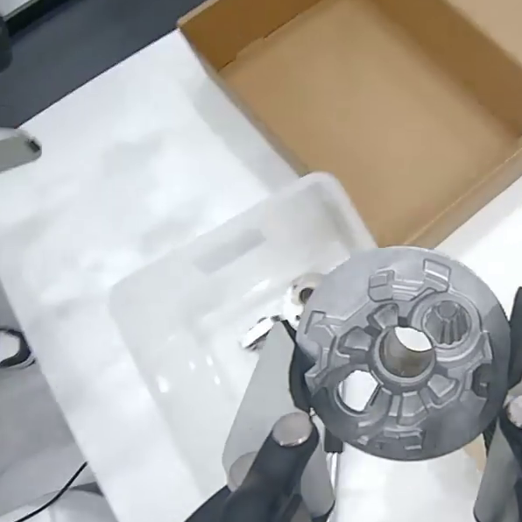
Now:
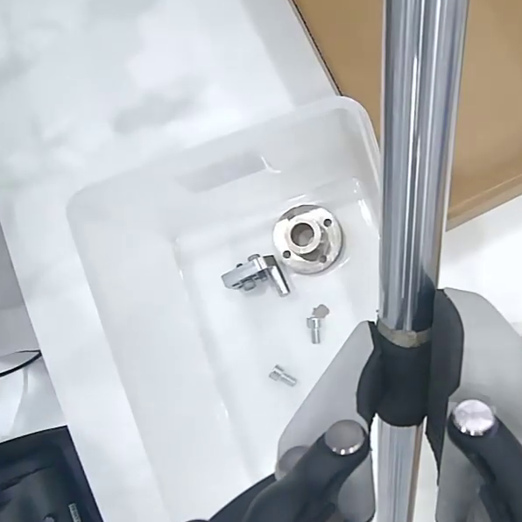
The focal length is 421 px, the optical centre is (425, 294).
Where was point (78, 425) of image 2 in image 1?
[128, 515]
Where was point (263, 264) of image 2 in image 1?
[271, 323]
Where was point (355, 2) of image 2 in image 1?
[303, 110]
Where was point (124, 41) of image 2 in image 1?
[124, 179]
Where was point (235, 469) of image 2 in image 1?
hidden
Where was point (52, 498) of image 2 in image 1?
out of view
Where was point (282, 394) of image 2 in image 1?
hidden
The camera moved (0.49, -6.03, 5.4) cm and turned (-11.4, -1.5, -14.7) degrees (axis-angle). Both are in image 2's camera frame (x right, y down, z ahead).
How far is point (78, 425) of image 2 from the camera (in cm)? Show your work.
Same point in image 1: (128, 515)
Lens distortion: too large to triangulate
Estimated depth ≈ 34.3 cm
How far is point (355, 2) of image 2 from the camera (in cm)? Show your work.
Same point in image 1: (303, 110)
Lens distortion: too large to triangulate
Estimated depth ≈ 34.9 cm
